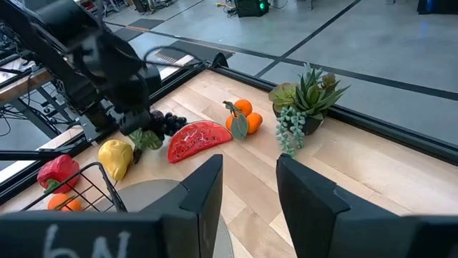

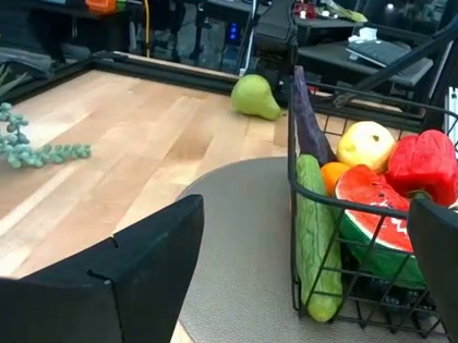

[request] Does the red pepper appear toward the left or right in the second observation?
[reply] Right
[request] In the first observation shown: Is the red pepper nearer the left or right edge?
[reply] Left
